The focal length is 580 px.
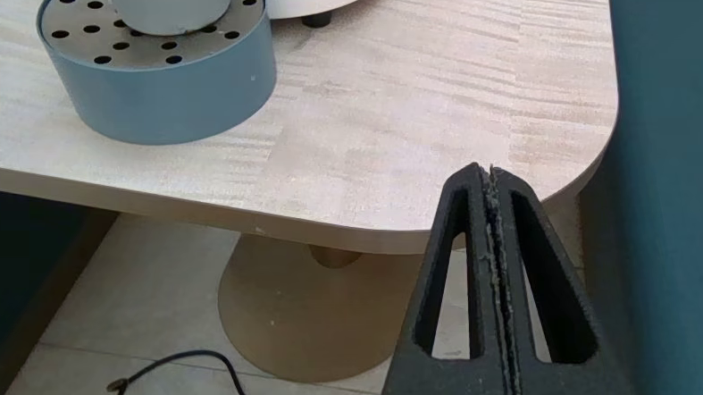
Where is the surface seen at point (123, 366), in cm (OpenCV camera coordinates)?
(-38.2, 28.8, 103.4)

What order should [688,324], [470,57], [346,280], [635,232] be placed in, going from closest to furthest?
[470,57] < [688,324] < [635,232] < [346,280]

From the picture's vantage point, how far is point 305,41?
368 mm

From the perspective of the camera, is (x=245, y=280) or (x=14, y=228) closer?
(x=14, y=228)

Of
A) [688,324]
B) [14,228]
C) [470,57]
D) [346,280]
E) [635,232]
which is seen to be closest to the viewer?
[470,57]

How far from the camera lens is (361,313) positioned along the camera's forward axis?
103.7cm

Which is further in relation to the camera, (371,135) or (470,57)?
(470,57)

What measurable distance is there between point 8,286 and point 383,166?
2.870ft

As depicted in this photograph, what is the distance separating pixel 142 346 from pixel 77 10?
842 mm

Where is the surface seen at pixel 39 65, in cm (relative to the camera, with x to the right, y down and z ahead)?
(-17.8, -7.6, 36.3)

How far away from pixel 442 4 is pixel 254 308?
2.596 ft

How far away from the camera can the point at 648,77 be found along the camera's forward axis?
78.4cm

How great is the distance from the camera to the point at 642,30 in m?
0.863

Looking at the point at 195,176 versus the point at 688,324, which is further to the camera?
the point at 688,324

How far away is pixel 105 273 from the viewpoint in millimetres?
1166

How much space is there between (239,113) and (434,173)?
4.41 inches

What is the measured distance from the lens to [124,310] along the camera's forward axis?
1.108 m

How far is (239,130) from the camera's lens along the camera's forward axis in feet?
1.044

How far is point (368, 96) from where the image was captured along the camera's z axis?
0.325 meters

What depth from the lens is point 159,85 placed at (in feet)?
0.950

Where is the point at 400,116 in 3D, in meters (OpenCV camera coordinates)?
(0.027, -0.043, 0.311)

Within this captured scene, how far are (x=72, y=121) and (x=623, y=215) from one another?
0.568 m

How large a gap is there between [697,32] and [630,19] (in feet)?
0.346
